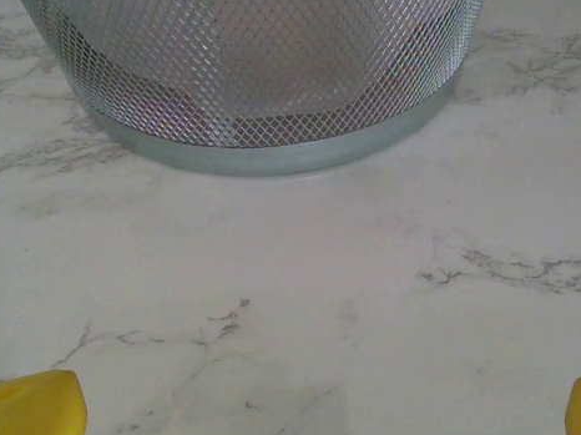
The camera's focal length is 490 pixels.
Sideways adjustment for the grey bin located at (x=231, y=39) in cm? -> Left: 3.0 centimetres
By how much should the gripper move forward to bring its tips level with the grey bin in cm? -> 9.0 centimetres
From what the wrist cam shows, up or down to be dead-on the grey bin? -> Up
